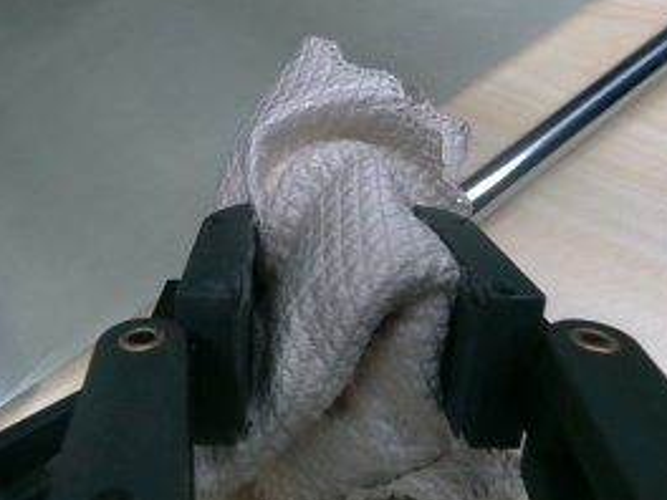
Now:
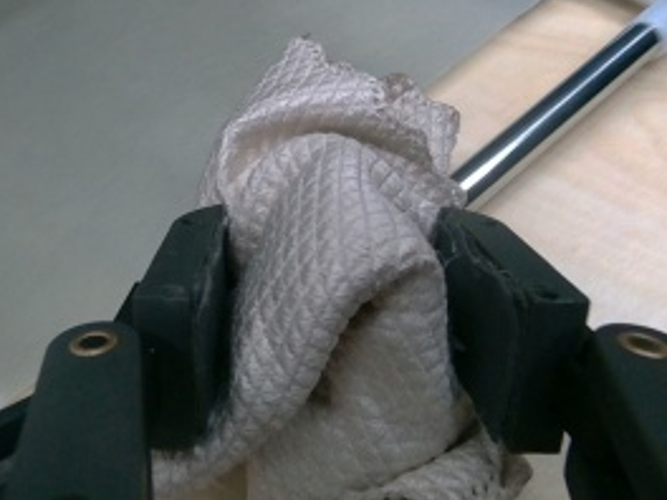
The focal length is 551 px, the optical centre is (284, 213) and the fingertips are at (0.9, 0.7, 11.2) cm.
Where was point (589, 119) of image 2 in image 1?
out of view
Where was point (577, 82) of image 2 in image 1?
[656, 45]
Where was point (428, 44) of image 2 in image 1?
[518, 10]
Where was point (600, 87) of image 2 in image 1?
out of view
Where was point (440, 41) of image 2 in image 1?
[530, 8]
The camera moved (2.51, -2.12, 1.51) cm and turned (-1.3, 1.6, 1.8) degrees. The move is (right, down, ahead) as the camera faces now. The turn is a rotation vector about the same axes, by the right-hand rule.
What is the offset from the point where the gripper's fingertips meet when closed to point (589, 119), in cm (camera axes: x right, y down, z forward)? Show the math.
Same point in image 1: out of view, so can't triangulate
Estimated depth ≈ 13.6 cm
Right of the camera = (x − centre x) × depth / focal length = (589 − 284) × 13.6 / 551 = 7.5 cm
Down from the camera = (y − centre y) × depth / focal length = (119 − 213) × 13.6 / 551 = -2.3 cm
Offset = (right, down, depth) − fingertips = (7.5, -2.3, 13.6) − (0.9, 0.7, 11.2) = (6.6, -3.0, 2.4) cm
Between the fingers? no
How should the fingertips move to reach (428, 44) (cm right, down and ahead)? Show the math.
Same point in image 1: (518, 10)
Lens distortion: small
Corrected for the turn = (518, 10) rotated by (1.3, -1.6, -1.8) degrees = (495, -9)
Shift in x = 495 − 428 = 67 px
Pixels from centre = 495 − 284 = 211 px
Depth = (focal length × move right − pixels from centre × move ahead) / shift = (551 × 2.51 − 211 × 1.51) / 67 = (1383.01 − 318.61) / 67 = 1064.4 / 67 = 15.9 cm
Right of the camera = (x − centre x) × depth / focal length = (428 − 284) × 15.9 / 551 = 4.2 cm
Down from the camera = (y − centre y) × depth / focal length = (44 − 213) × 15.9 / 551 = -4.9 cm
Offset = (right, down, depth) − fingertips = (4.2, -4.9, 15.9) − (0.9, 0.7, 11.2) = (3.3, -5.6, 4.7) cm
Between the fingers? no
